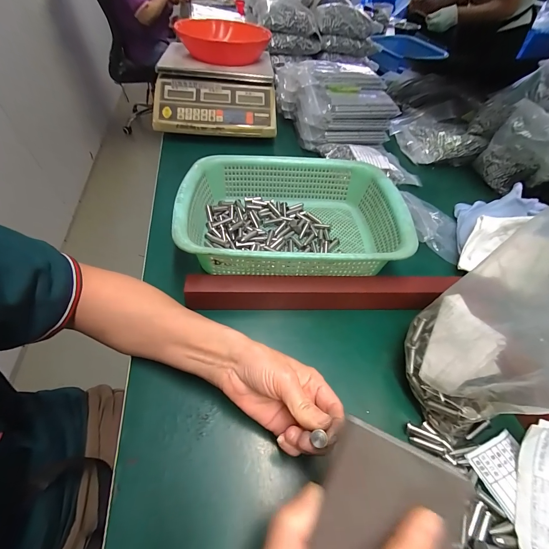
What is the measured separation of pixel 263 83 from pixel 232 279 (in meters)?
0.493

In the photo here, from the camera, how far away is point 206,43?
1.841 feet

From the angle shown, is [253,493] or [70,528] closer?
[253,493]

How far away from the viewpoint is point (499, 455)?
0.250m

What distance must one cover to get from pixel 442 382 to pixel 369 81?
628 millimetres

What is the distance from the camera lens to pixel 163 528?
0.213 metres

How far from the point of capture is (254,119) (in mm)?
588

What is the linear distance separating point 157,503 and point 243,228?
32.3 centimetres

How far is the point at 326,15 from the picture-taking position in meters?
0.776

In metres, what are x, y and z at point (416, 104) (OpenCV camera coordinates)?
(0.392, -0.468, 0.767)

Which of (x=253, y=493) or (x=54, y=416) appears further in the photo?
(x=54, y=416)

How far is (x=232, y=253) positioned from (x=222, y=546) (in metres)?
0.244

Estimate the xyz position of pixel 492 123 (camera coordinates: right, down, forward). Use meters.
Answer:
(0.464, -0.321, 0.592)

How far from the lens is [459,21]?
3.906 ft

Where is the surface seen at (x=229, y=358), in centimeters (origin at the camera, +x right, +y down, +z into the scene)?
(-4.0, 7.6, 25.2)

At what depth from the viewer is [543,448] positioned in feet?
0.779

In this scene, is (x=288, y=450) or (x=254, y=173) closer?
(x=288, y=450)

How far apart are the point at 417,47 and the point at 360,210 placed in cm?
100.9

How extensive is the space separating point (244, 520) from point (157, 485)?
0.250ft

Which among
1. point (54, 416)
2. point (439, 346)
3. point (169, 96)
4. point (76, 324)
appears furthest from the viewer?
point (169, 96)

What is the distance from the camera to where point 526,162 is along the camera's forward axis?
1.750ft

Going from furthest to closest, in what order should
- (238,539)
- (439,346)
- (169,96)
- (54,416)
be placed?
(169,96), (54,416), (439,346), (238,539)

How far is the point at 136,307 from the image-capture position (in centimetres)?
27.8
